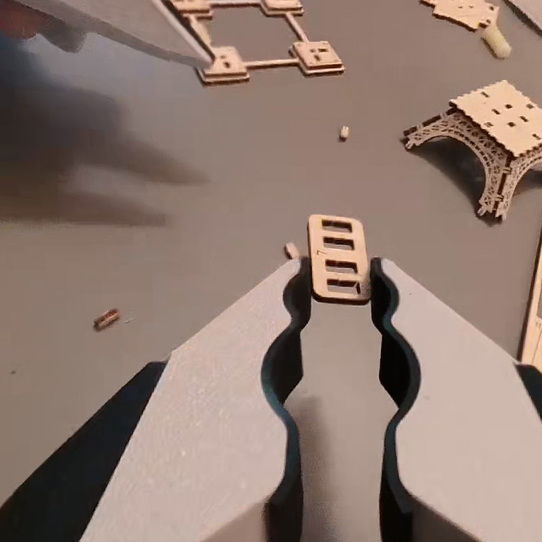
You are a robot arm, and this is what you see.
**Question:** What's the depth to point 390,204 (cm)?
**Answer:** 24.9 centimetres.

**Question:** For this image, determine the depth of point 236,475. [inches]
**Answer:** 2.8 inches.

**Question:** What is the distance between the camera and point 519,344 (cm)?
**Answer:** 20.8 centimetres.

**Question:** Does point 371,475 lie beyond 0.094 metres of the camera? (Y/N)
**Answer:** Y.

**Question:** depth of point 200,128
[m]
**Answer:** 0.264 metres.

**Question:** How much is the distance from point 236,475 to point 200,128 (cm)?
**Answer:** 21.6 centimetres.

